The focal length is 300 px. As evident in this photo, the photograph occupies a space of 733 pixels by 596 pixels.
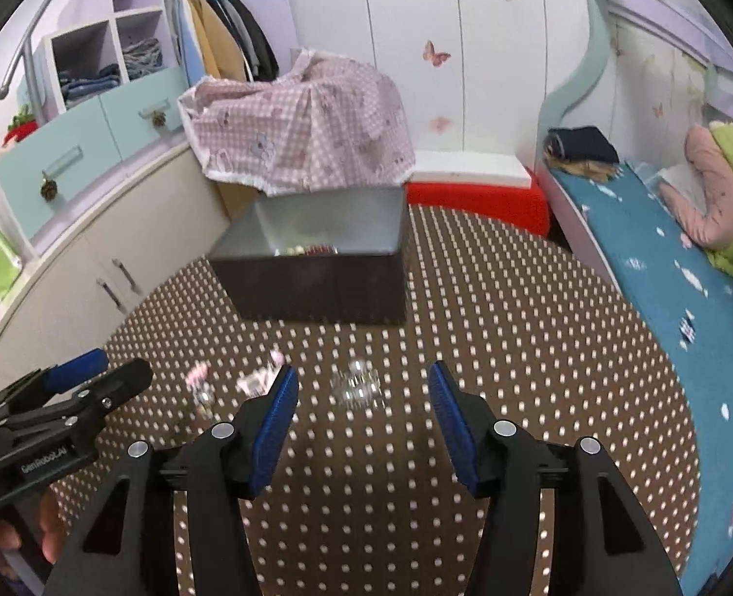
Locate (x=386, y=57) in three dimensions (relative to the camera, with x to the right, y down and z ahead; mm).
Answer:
(97, -1093, 1049)

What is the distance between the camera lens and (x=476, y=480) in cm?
6.2

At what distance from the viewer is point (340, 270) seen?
0.188 meters

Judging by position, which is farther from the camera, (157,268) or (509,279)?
(157,268)

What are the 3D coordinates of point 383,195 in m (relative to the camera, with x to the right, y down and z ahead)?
(0.014, -0.086, 0.242)

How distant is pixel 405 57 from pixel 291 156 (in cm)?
87.2

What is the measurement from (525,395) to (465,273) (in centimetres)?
12.0

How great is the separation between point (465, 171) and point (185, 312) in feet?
3.869

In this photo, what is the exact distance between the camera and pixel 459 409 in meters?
0.088

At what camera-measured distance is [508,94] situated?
1.048m

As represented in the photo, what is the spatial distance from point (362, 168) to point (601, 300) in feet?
2.694

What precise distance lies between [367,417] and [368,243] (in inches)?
6.51

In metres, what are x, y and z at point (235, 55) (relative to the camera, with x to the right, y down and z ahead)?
(-0.498, -0.939, 0.800)

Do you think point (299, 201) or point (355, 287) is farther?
point (299, 201)

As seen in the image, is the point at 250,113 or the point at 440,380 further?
the point at 250,113

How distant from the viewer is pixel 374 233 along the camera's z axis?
0.274 metres

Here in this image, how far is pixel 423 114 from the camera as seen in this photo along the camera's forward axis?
1229mm

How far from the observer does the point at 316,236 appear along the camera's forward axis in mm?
284

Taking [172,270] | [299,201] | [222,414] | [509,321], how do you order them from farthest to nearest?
1. [172,270]
2. [299,201]
3. [509,321]
4. [222,414]

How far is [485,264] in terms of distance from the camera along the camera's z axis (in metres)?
0.255

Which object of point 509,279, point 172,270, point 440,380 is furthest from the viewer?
point 172,270

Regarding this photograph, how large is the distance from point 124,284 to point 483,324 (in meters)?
0.812

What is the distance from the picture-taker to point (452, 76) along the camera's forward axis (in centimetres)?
106.1
